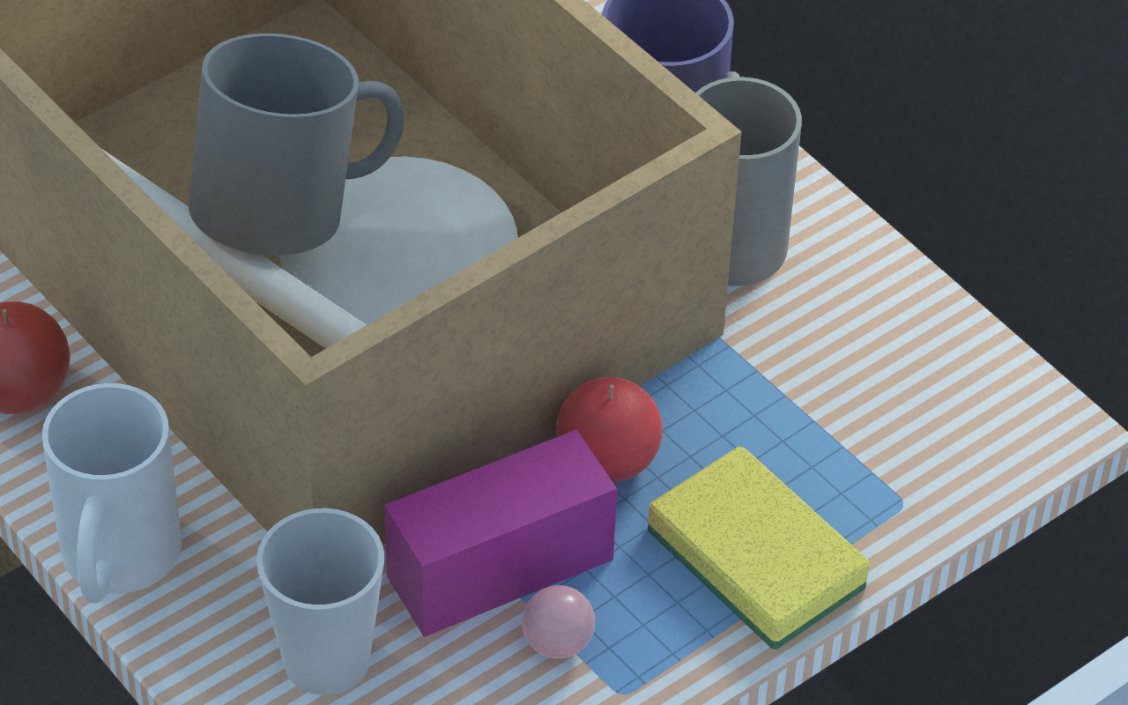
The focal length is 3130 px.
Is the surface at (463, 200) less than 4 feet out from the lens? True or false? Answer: False.
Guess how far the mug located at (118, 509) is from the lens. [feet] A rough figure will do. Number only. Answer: 6
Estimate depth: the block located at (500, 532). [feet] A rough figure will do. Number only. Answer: 6
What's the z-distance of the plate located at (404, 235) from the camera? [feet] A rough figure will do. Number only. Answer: 6
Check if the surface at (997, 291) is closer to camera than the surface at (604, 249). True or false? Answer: False.
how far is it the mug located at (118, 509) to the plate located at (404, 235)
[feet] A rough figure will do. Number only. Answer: 1
